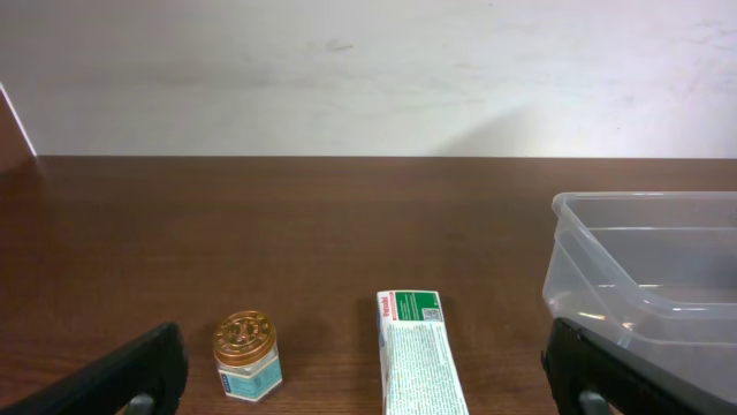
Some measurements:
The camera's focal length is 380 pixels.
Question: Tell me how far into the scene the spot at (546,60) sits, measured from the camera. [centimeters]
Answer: 55.4 cm from the camera.

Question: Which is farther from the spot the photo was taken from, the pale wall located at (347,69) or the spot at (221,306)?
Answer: That's the pale wall located at (347,69).

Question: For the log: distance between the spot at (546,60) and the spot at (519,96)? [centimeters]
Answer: Around 6.1 cm.

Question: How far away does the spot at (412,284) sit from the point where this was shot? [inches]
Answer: Close to 14.3 in.

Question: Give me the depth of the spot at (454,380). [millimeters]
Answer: About 239 mm from the camera.

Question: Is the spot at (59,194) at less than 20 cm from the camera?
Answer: no

